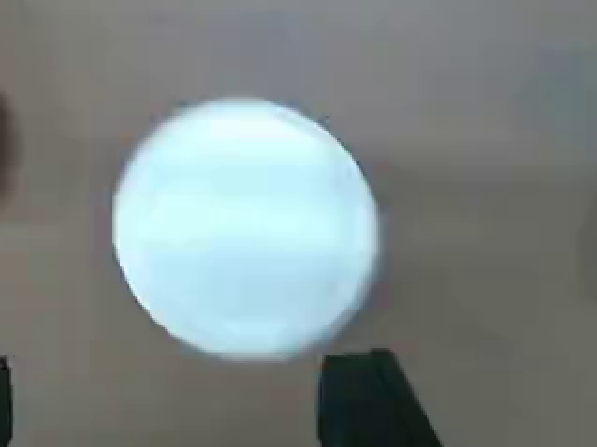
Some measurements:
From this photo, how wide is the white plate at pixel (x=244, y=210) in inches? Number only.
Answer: 7.3
